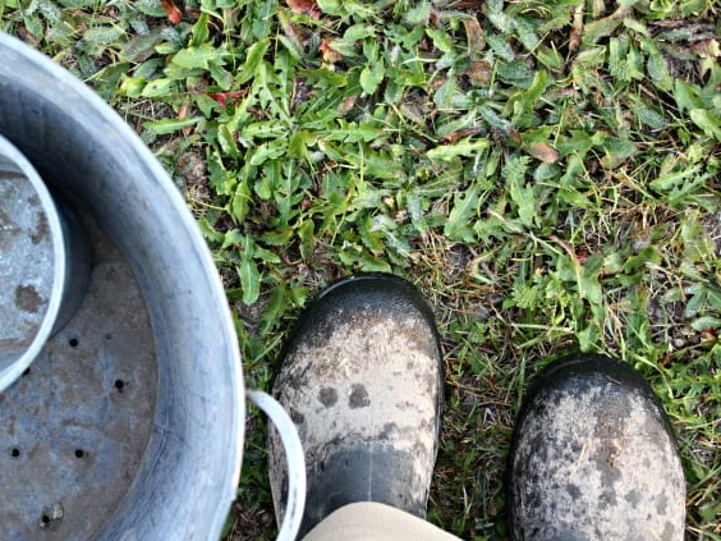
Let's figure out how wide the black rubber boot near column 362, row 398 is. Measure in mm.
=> about 113 mm
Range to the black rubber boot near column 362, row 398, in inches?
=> about 30.5 in
